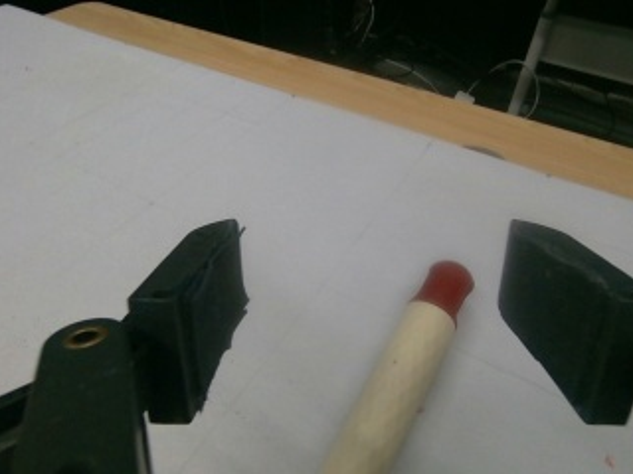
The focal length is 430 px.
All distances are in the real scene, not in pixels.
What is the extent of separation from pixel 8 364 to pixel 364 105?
0.30 m

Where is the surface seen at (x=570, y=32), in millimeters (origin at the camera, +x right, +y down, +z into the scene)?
(777, -626, 1266)

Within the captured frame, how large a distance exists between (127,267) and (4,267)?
6.4 cm

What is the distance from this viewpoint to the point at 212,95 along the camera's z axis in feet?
1.15

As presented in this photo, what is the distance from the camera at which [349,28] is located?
1.67 m

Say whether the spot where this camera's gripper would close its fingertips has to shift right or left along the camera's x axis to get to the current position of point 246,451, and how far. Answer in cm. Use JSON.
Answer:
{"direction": "left", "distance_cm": 4.1}

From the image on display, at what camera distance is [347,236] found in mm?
240

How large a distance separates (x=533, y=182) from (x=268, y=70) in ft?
0.90

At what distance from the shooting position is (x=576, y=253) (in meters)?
0.08

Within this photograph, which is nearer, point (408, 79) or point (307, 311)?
point (307, 311)

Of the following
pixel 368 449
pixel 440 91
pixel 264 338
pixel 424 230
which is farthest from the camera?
pixel 440 91

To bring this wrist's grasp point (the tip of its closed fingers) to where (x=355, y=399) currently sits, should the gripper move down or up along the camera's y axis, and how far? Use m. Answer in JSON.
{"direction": "down", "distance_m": 0.061}

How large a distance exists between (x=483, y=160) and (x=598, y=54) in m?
1.34

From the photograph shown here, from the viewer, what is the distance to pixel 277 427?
0.17 metres

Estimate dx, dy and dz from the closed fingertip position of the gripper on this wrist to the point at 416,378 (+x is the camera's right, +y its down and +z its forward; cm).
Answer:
(2.4, 4.7, 5.0)

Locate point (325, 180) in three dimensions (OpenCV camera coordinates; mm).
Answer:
(6, -36, 274)

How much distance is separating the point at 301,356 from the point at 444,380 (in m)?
0.06

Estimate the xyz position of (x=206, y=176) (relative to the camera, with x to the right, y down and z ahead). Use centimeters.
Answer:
(-7.0, -3.9, 27.9)

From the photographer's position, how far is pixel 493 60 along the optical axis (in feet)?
4.98

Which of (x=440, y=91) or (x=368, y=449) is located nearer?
(x=368, y=449)

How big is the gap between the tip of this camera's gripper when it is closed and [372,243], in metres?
0.12

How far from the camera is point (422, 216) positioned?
0.25 metres

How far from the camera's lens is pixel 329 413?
17.2cm

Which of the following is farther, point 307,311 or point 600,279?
point 307,311

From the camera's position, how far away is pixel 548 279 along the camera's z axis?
0.08 meters

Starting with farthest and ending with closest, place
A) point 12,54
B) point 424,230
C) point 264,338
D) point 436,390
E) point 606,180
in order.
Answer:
point 12,54
point 606,180
point 424,230
point 264,338
point 436,390

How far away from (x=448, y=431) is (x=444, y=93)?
5.460ft
